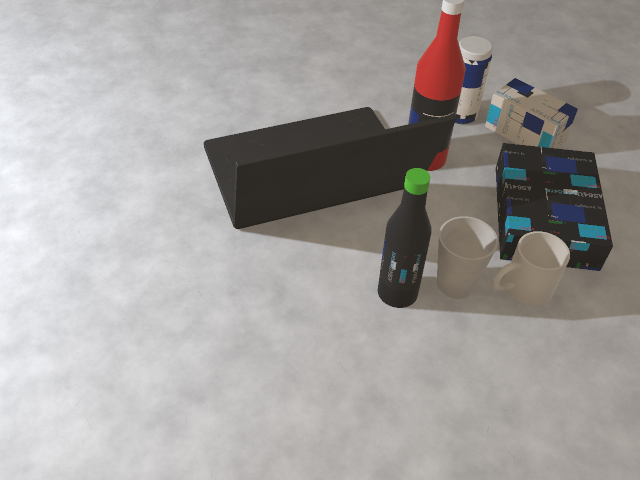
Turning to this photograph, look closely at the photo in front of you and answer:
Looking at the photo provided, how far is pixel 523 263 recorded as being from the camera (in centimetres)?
94.1

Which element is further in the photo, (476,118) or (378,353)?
(476,118)

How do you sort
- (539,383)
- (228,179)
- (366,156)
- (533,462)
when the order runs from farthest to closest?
1. (228,179)
2. (366,156)
3. (539,383)
4. (533,462)

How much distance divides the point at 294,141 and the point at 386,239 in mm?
372

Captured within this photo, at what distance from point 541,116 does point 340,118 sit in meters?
0.354

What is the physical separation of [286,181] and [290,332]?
0.706 feet

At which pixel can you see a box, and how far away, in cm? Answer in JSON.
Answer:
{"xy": [552, 202], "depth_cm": 104.7}

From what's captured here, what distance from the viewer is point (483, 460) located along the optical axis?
2.717ft

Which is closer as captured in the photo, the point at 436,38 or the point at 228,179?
the point at 436,38

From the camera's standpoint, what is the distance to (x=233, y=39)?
1439mm

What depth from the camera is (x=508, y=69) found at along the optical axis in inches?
54.59

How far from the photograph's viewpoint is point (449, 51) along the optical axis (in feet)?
3.341

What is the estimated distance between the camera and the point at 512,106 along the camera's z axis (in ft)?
3.904

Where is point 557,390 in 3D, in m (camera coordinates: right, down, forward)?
(0.314, 0.199, 0.895)

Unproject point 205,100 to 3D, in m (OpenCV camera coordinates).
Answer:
(-0.219, -0.267, 1.296)

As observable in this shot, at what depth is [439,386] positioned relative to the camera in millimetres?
895

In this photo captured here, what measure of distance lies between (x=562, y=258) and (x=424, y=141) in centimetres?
26.0

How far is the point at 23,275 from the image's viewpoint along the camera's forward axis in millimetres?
1004
